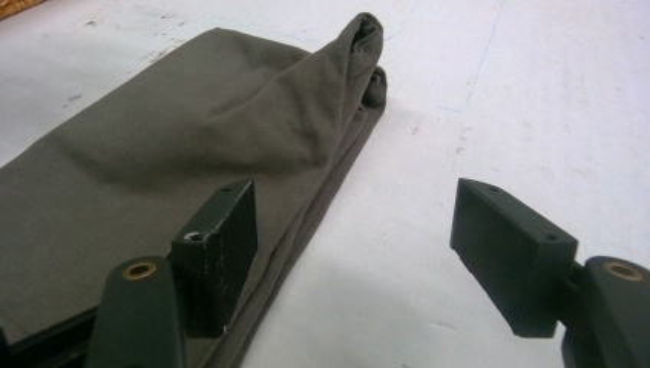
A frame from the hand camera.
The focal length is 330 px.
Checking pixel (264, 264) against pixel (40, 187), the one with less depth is pixel (264, 264).
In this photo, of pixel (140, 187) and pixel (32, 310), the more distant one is pixel (140, 187).
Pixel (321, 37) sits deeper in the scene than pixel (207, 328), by 8.2 inches.
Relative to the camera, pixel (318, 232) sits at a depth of 6.1 inches.
